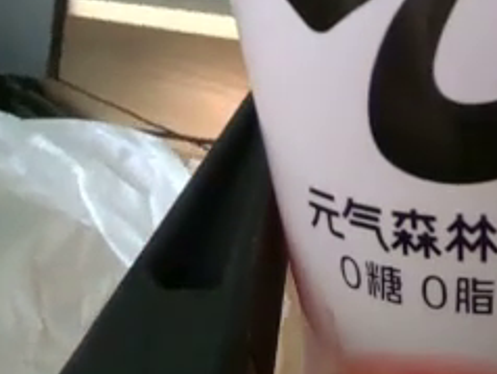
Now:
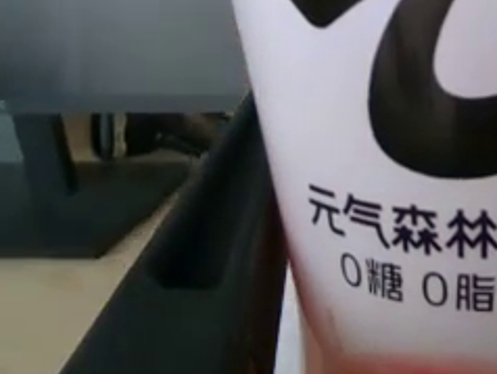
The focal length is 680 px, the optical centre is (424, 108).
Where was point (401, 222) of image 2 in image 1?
moved
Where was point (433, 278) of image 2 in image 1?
moved
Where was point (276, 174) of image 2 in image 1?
on the gripper
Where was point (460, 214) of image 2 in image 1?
moved
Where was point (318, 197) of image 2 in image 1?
on the gripper
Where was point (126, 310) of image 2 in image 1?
on the gripper
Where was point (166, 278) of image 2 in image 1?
on the gripper
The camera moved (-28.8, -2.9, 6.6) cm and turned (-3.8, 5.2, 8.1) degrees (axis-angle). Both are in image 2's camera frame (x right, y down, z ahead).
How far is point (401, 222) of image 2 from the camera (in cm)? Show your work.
Same point in image 1: it moved, so can't triangulate
Depth by eye ≈ 7.4 cm
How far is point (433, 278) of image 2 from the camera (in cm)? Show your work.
Same point in image 1: it moved, so can't triangulate
Depth by eye ≈ 7.6 cm
